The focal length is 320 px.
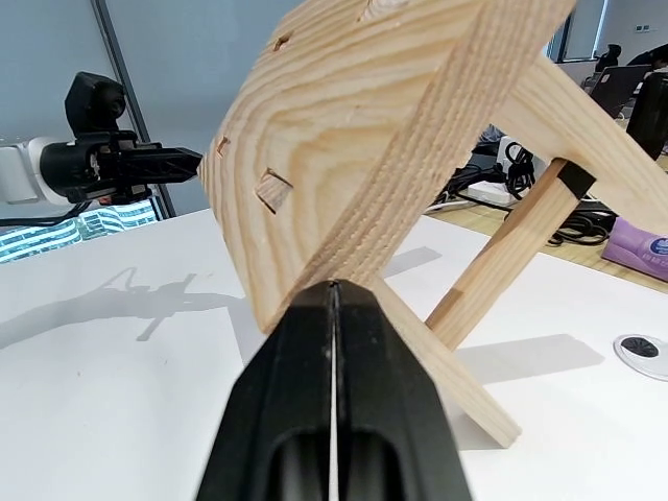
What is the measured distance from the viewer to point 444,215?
2.002 ft

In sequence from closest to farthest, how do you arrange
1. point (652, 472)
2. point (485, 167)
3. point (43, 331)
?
1. point (652, 472)
2. point (43, 331)
3. point (485, 167)

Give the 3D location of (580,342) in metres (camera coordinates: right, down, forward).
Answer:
(0.239, 0.071, 0.306)

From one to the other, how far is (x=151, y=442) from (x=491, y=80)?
0.321m

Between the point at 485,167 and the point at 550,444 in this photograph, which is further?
the point at 485,167

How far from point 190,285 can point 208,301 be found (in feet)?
0.186

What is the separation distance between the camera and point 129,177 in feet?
0.907

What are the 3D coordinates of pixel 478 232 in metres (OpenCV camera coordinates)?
(0.238, -0.061, 0.520)

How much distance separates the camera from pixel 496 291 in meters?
0.185

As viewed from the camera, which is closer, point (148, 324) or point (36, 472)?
point (36, 472)

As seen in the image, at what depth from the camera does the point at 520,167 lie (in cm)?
61.5

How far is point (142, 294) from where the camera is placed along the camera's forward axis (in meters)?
0.440

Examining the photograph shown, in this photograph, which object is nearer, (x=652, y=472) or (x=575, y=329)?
(x=652, y=472)

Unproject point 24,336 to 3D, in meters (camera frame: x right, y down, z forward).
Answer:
(-0.377, 0.082, 0.383)

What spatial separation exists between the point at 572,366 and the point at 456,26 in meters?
0.305

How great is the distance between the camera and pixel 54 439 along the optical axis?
264 mm

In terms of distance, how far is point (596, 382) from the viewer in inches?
10.58

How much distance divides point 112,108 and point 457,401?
34.6 cm

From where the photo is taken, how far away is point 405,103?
9.7 cm

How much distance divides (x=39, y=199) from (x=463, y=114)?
36.1 cm

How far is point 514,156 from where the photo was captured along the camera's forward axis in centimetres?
62.5

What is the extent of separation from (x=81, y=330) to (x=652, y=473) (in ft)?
1.816

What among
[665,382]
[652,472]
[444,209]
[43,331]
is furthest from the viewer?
[444,209]
